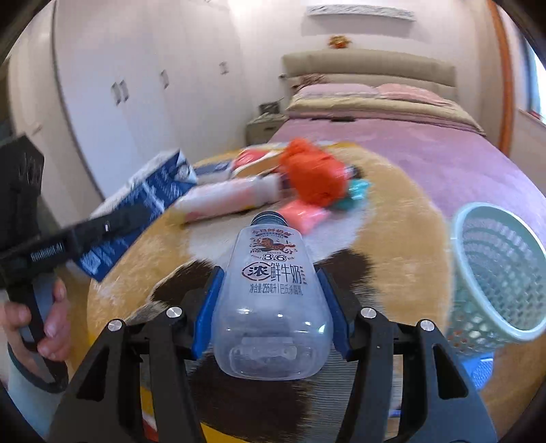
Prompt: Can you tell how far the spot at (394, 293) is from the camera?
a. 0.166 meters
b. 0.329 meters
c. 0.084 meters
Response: a

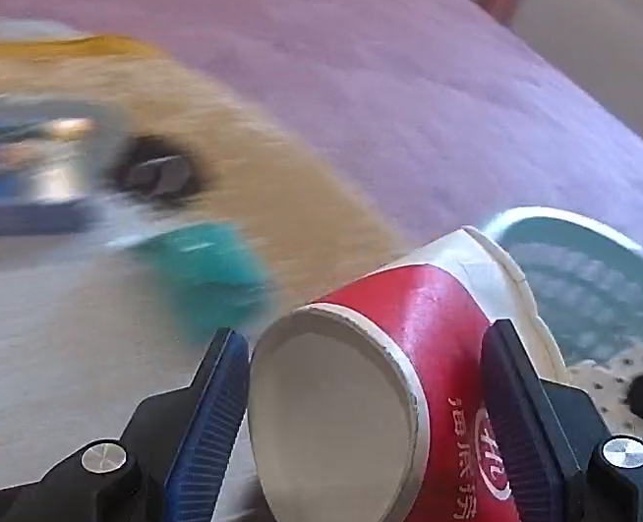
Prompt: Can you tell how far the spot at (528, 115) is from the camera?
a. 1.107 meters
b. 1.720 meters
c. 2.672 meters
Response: a

